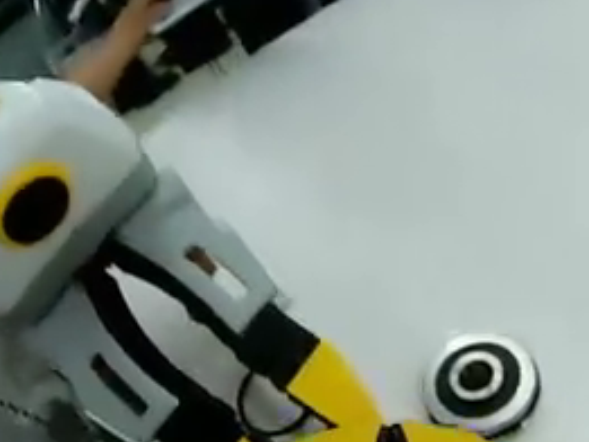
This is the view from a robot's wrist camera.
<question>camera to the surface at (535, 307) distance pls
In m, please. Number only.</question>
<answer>0.188</answer>
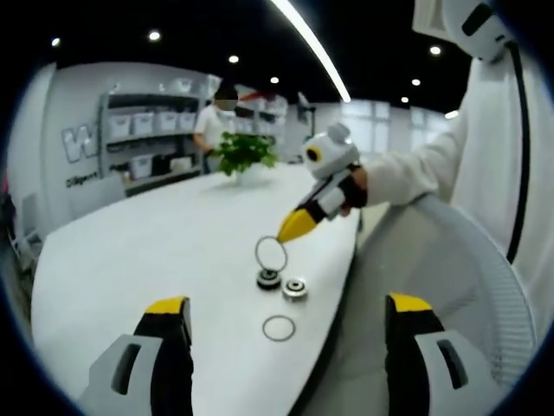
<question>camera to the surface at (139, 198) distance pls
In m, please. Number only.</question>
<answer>0.794</answer>
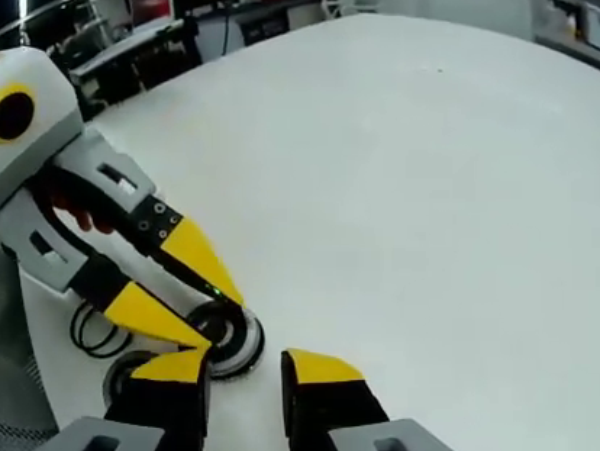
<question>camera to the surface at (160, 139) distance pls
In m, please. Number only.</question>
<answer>0.342</answer>
